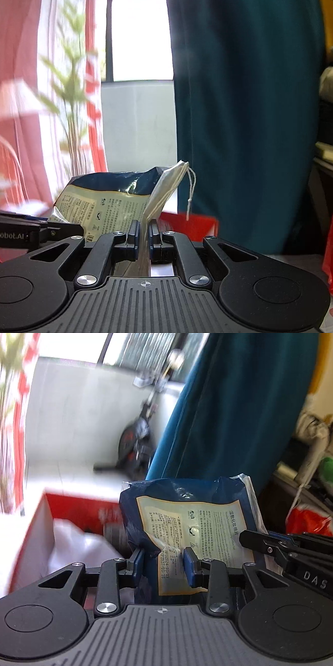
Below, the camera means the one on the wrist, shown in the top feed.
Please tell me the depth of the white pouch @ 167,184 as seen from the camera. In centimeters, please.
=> Somewhere near 14.5 centimeters.
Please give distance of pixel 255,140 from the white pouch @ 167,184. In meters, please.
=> About 0.239 meters.
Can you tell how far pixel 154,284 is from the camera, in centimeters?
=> It's roughly 5.3 centimeters from the lens.
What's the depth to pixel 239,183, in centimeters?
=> The camera is 35.7 centimeters from pixel 239,183.
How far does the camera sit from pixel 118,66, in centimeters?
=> Approximately 179.7 centimeters.
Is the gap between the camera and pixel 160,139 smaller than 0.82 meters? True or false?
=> False.
